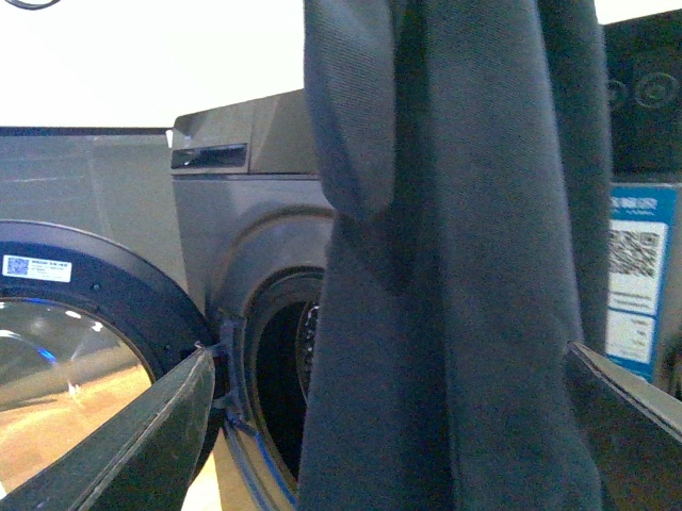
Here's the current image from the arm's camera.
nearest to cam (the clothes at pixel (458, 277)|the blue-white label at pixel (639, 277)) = The clothes.
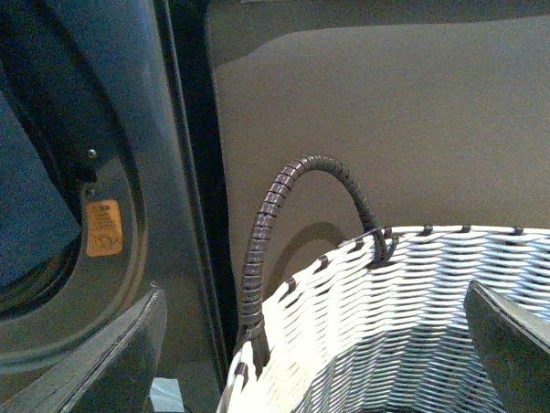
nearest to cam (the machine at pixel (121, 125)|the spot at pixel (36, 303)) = The machine at pixel (121, 125).
